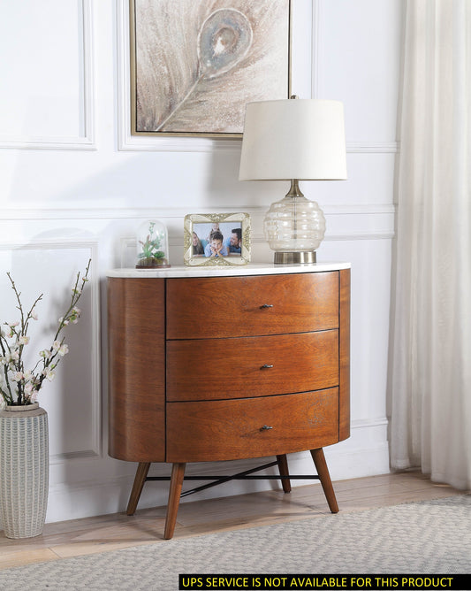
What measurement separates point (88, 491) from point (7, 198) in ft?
3.46

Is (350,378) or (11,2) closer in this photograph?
(11,2)

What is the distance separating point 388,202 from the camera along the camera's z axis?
3303mm

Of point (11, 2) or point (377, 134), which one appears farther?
point (377, 134)

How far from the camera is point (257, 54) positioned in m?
2.95

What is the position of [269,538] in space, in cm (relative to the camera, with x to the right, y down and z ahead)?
(11, 78, 254)

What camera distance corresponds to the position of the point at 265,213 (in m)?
3.03

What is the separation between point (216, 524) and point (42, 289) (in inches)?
39.1

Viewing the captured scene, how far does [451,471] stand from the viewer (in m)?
3.10

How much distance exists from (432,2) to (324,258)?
108 cm

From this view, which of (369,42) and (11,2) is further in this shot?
(369,42)

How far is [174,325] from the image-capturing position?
8.18 feet

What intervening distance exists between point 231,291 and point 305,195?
77 centimetres

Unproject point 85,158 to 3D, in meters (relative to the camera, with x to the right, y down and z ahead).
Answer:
(-0.52, -0.47, 2.74)

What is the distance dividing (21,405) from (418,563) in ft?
4.35

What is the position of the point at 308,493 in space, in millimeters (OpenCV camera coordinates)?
(280, 755, 3037)

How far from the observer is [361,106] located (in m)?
3.21

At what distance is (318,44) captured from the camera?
3078 mm

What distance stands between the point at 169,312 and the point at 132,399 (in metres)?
0.31

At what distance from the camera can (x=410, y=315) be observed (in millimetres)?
3301

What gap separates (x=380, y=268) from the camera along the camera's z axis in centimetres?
331
